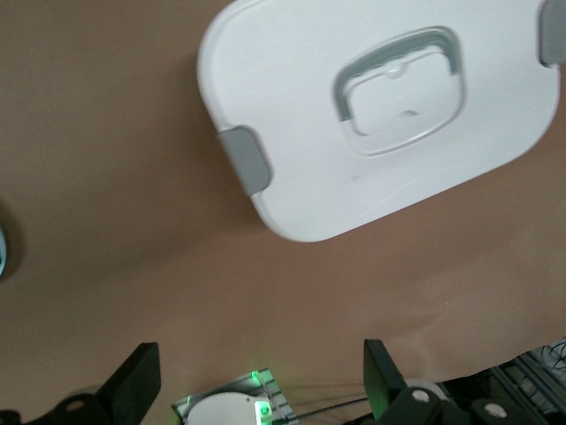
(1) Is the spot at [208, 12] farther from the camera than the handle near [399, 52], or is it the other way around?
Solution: spot at [208, 12]
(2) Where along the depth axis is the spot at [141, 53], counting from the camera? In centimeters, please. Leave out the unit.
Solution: 40.3
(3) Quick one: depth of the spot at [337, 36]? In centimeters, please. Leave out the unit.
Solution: 28.8
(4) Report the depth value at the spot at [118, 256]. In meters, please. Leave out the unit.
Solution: 0.506
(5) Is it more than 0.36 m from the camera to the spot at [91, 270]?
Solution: Yes
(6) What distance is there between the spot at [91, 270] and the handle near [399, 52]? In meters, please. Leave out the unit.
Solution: 0.492
